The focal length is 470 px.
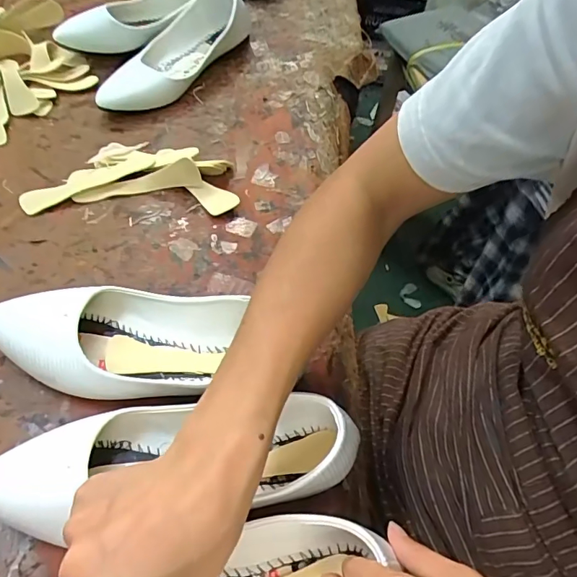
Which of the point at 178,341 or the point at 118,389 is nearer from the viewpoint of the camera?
the point at 118,389

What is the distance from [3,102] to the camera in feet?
1.889

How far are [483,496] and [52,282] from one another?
404mm

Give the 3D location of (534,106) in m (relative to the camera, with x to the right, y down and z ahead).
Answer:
(0.123, -0.091, 0.239)

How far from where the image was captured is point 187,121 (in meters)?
0.597

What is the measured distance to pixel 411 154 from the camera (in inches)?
11.26

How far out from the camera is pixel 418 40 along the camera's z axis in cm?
122.2

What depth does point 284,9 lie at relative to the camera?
0.759 metres

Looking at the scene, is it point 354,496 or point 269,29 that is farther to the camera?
point 269,29

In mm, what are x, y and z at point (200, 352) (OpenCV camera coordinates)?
(-74, 54, 394)

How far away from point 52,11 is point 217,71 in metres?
0.246

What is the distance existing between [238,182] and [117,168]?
0.134m

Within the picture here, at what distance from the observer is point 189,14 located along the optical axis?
65.0cm

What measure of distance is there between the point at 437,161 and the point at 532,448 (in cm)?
20.0

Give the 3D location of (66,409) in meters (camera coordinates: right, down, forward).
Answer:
(-0.173, 0.095, 0.363)

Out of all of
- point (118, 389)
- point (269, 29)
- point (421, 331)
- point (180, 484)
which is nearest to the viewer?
point (180, 484)

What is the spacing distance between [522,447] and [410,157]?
0.208 m

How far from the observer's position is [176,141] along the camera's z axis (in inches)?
22.20

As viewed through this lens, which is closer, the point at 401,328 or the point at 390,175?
the point at 390,175

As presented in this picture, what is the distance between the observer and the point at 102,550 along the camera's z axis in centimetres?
21.8

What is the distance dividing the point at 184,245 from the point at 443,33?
3.386 feet

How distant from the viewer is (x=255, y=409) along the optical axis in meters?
0.256

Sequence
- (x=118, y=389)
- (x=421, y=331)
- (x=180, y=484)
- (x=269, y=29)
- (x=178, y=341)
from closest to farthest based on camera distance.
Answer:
1. (x=180, y=484)
2. (x=118, y=389)
3. (x=178, y=341)
4. (x=421, y=331)
5. (x=269, y=29)
